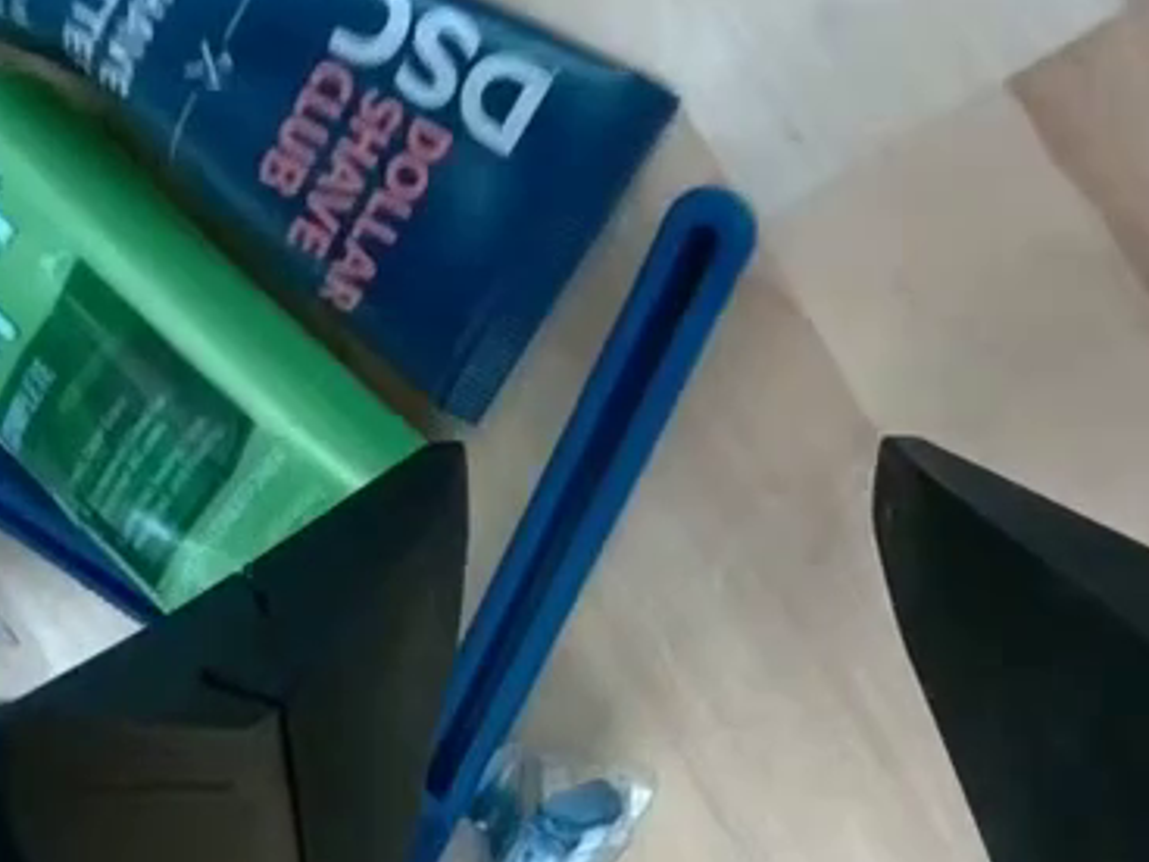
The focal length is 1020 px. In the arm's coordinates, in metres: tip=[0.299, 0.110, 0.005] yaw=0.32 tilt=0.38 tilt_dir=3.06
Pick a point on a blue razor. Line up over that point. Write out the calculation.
Blue razor: pixel (576, 516)
Where the gripper would land: (718, 466)
Offset right in the picture ≈ -0.014 m
Offset up in the picture ≈ -0.004 m
Picture right, in the arm's axes = (cos(yaw), sin(yaw)) = (cos(0.32), sin(0.32)) = (0.949, 0.315)
Picture up, in the arm's axes = (-sin(yaw), cos(yaw)) = (-0.315, 0.949)
Move = offset right × picture right + offset up × picture up = -0.014 × (0.949, 0.315) + (-0.004) × (-0.315, 0.949) = (-0.012, -0.008) m
New position = tip + move = (0.299, 0.110) + (-0.012, -0.008) = (0.287, 0.102) m
Length of the move = √((-0.012)² + (-0.008)²) = 0.014 m
Lined up before the move (within 0.02 m)? 0.014 < 0.02, so yes
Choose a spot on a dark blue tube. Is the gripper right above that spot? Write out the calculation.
Dark blue tube: pixel (229, 79)
Where the gripper would land: (718, 466)
Offset right in the picture ≈ -0.048 m
Offset up in the picture ≈ 0.044 m
Picture right, in the arm's axes = (cos(yaw), sin(yaw)) = (cos(0.32), sin(0.32)) = (0.949, 0.315)
Picture up, in the arm's axes = (-sin(yaw), cos(yaw)) = (-0.315, 0.949)
Move = offset right × picture right + offset up × picture up = -0.048 × (0.949, 0.315) + 0.044 × (-0.315, 0.949) = (-0.059, 0.027) m
New position = tip + move = (0.299, 0.110) + (-0.059, 0.027) = (0.240, 0.137) m
Length of the move = √((-0.059)² + 0.027²) = 0.065 m
Lined up (within 0.02 m)? 0.065 ≥ 0.02, so no
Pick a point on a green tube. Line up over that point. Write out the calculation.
Green tube: pixel (73, 360)
Where the gripper would land: (718, 466)
Offset right in the picture ≈ -0.068 m
Offset up in the picture ≈ 0.013 m
Picture right, in the arm's axes = (cos(yaw), sin(yaw)) = (cos(0.32), sin(0.32)) = (0.949, 0.315)
Picture up, in the arm's axes = (-sin(yaw), cos(yaw)) = (-0.315, 0.949)
Move = offset right × picture right + offset up × picture up = -0.068 × (0.949, 0.315) + 0.013 × (-0.315, 0.949) = (-0.069, -0.009) m
New position = tip + move = (0.299, 0.110) + (-0.069, -0.009) = (0.230, 0.101) m
Length of the move = √((-0.069)² + (-0.009)²) = 0.070 m
Lined up before the move (within 0.02 m)? 0.070 ≥ 0.02, so no
